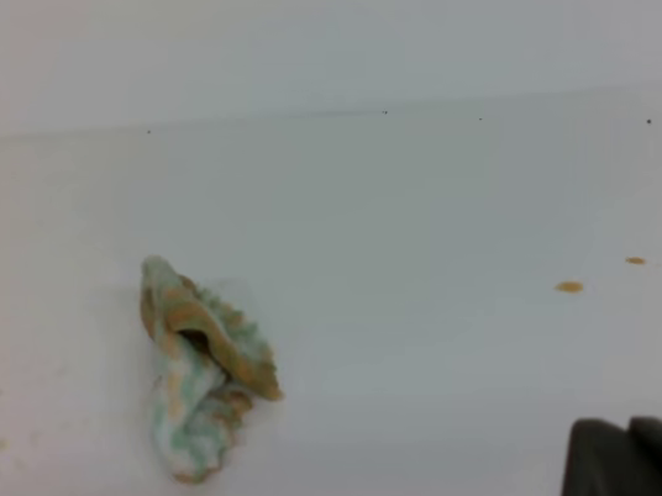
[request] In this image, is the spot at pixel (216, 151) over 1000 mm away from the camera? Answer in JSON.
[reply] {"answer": false}
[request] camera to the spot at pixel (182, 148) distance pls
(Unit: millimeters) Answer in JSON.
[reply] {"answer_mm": 547}
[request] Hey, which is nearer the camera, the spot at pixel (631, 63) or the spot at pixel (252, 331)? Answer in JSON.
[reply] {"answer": "spot at pixel (252, 331)"}
